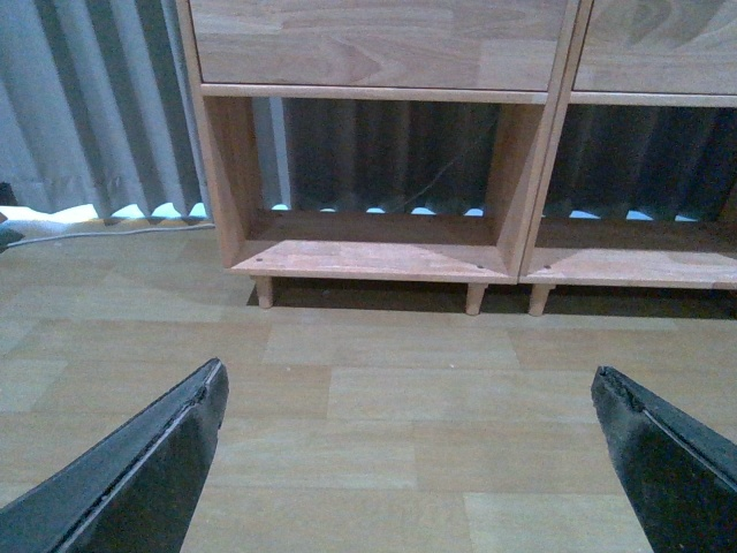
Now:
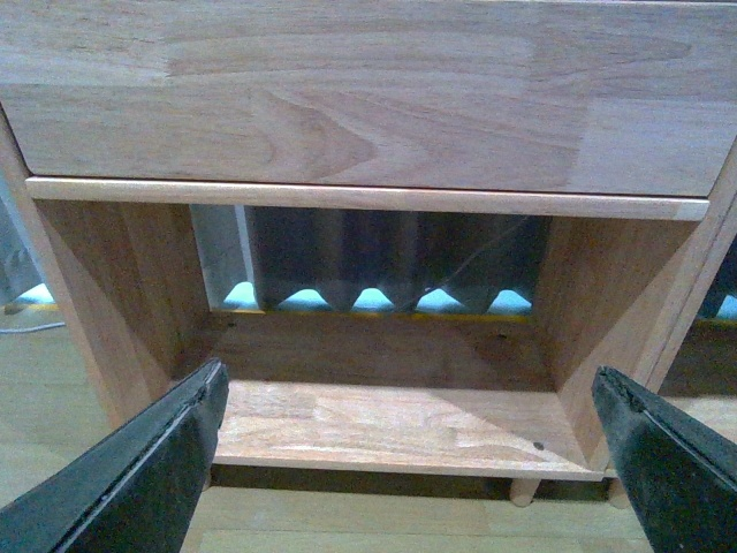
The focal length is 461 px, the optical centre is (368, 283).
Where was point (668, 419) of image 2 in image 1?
on the gripper
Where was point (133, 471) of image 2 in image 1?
on the gripper
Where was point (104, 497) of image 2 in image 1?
on the gripper
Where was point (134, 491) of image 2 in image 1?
on the gripper
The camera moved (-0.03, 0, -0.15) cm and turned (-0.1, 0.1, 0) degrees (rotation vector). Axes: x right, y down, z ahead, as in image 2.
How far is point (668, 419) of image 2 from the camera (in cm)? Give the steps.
In image 1: it moves with the camera, so can't triangulate
Estimated depth ≈ 8.1 cm
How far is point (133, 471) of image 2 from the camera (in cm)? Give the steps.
In image 1: it moves with the camera, so can't triangulate
Estimated depth ≈ 6.8 cm
